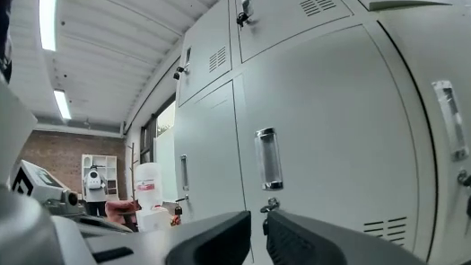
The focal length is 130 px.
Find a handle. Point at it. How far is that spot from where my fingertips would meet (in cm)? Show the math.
Where the fingertips would meet: at (247, 210), depth ~ 10.7 cm
Handle: at (268, 158), depth ~ 24.0 cm
Forward = object depth - fingertip depth = 24.0 - 10.7 = 13.3 cm
Right of the fingertips ~ 2.9 cm
Down from the fingertips ~ -3.2 cm
Distance = sqrt(forward**2 + right**2 + down**2) = sqrt(13.3**2 + 2.9**2 + (-3.2)**2) = 14.0 cm
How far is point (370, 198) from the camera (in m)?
0.15
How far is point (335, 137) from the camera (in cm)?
18.4
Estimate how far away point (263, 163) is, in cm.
24.5
